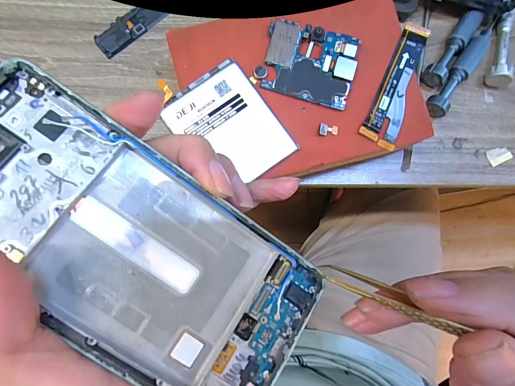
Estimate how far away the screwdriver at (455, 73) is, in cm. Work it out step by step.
Opposite edges: (489, 29), (431, 117)
Real size across the view ≈ 8.5 cm
Apparent size = √((489 − 431)² + (117 − 29)²) = 105 px
Focal length ≈ 310 px
Depth = focal length × real size / apparent size = 310 × 8.5 / 105 = 25.1 cm
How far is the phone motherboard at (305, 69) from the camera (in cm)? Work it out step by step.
Opposite edges: (267, 51), (354, 75)
Real size across the view ≈ 6.1 cm
Apparent size = √((354 − 267)² + (75 − 51)²) = 90 px
Depth = focal length × real size / apparent size = 310 × 6.1 / 90 = 21.0 cm
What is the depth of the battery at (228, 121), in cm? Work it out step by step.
Opposite edges: (192, 82), (261, 175)
Real size across the view ≈ 7.5 cm
Apparent size = √((261 − 192)² + (175 − 82)²) = 116 px
Depth = focal length × real size / apparent size = 310 × 7.5 / 116 = 20.0 cm
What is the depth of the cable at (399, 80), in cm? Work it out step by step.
Opposite edges: (415, 25), (377, 144)
Real size across the view ≈ 8.6 cm
Apparent size = √((415 − 377)² + (144 − 25)²) = 125 px
Depth = focal length × real size / apparent size = 310 × 8.6 / 125 = 21.3 cm
